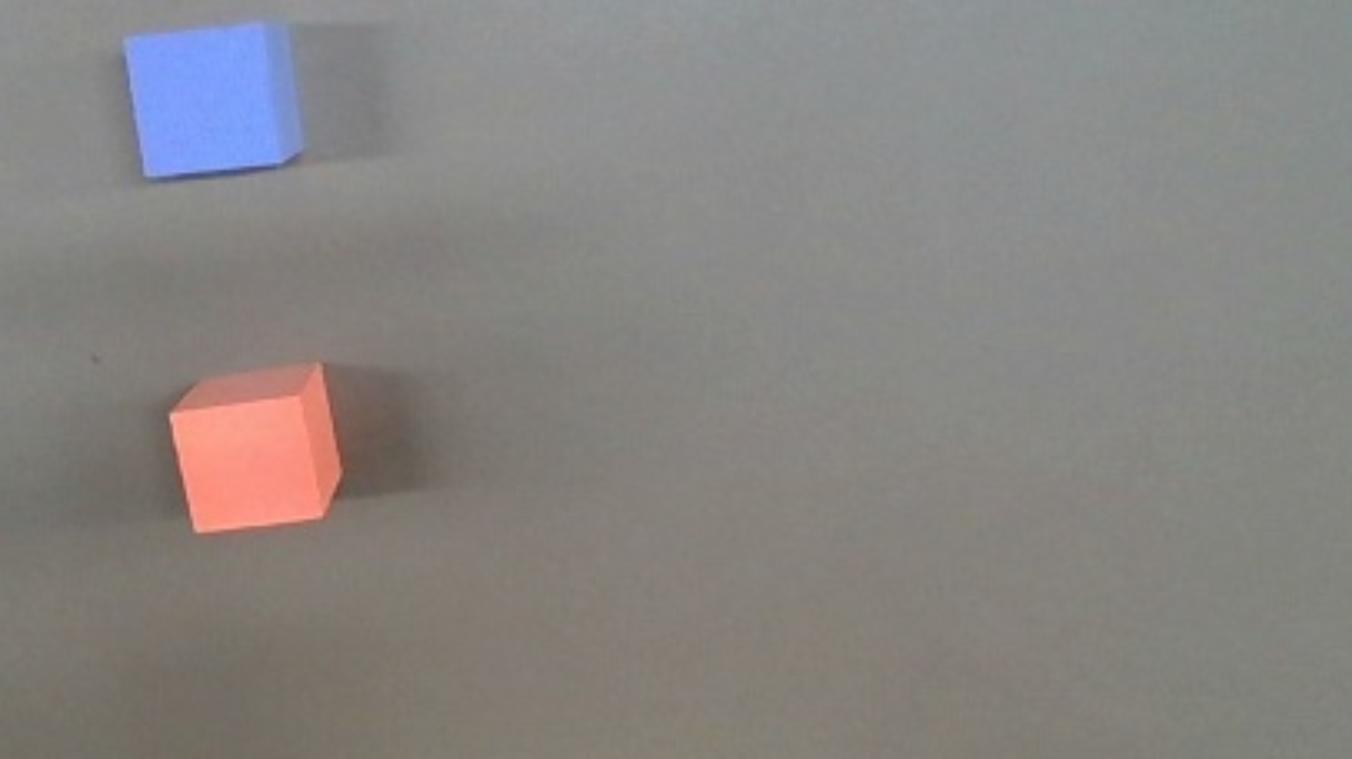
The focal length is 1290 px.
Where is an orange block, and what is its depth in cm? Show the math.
Position in the image: (248, 434)
Edge pixels: (244, 372), (268, 524)
Apparent size = sqrt((268 - 244)^2 + (524 - 372)^2) = 154 px
True size ≈ 7.4 cm
Distance from the camera = focal length * true size / apparent size = 1290 * 7.4 / 154 = 62.0 cm
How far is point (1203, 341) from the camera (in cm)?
62.6
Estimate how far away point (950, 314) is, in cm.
62.7
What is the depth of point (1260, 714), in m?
0.677
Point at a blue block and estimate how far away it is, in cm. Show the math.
Position in the image: (211, 88)
Edge pixels: (135, 110), (294, 90)
Apparent size = sqrt((294 - 135)^2 + (110 - 90)^2) = 160 px
True size ≈ 6.8 cm
Distance from the camera = focal length * true size / apparent size = 1290 * 6.8 / 160 = 54.8 cm
